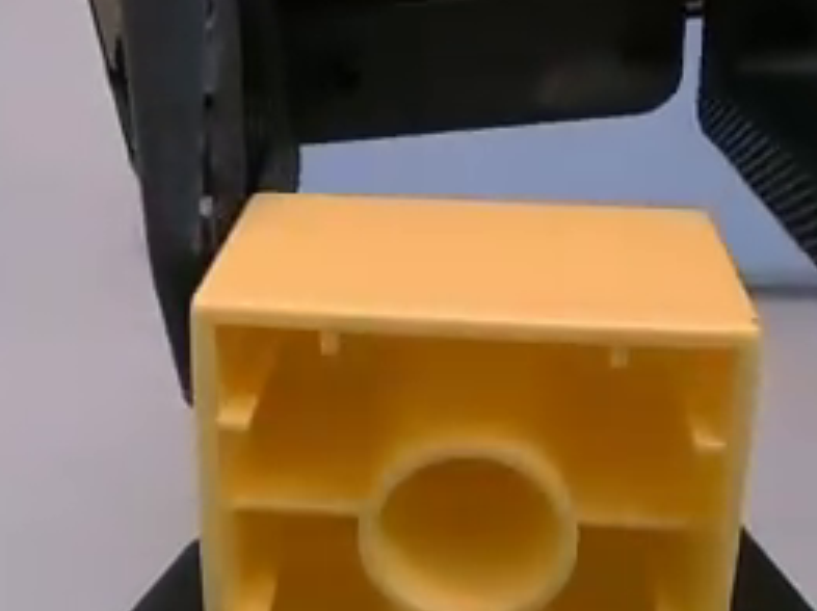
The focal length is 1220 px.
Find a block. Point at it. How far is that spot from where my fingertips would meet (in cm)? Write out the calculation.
Where the fingertips would meet: at (460, 596), depth ≈ 9.5 cm
Block: at (478, 406), depth ≈ 7.4 cm
Ahead = object depth − fingertip depth = 7.4 − 9.5 = -2.1 cm
Right of the fingertips ≈ 0.1 cm
Down from the fingertips ≈ -1.9 cm
Straight-line distance = √(ahead² + right² + down²) = √((-2.1)² + 0.1² + (-1.9)²) = 2.8 cm
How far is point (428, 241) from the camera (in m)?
0.08
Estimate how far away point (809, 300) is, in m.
0.51
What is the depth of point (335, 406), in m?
0.07
